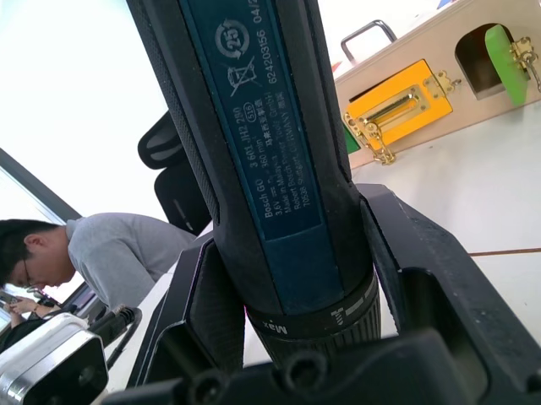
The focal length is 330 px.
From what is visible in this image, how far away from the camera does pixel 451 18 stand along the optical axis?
30.6cm

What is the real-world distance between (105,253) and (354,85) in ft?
2.606

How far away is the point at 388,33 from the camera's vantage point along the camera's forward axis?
0.345m

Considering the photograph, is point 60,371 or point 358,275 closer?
point 358,275

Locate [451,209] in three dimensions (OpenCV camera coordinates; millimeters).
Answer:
(157, 8, 284)

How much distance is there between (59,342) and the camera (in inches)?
5.92

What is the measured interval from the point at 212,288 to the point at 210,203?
0.060 feet

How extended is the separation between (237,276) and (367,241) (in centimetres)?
3.1

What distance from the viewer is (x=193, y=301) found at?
0.063 meters

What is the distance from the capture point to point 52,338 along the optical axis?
0.497ft

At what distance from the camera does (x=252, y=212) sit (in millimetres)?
65

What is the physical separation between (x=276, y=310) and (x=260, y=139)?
3.9cm

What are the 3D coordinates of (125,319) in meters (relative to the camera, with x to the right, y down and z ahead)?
(-0.087, 0.071, 0.196)

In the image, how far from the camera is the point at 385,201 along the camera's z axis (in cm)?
7.2

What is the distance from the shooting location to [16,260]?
892mm

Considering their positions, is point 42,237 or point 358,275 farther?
point 42,237

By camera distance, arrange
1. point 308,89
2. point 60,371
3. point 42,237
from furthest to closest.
point 42,237 > point 60,371 > point 308,89

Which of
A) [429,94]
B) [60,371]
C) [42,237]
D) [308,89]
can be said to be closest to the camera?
[308,89]

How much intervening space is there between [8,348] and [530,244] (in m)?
0.309

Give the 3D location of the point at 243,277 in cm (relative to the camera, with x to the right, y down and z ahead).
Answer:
(-0.6, 1.7, 7.4)

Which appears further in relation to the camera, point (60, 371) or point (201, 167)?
point (60, 371)

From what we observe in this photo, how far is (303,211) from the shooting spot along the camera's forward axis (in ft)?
0.216
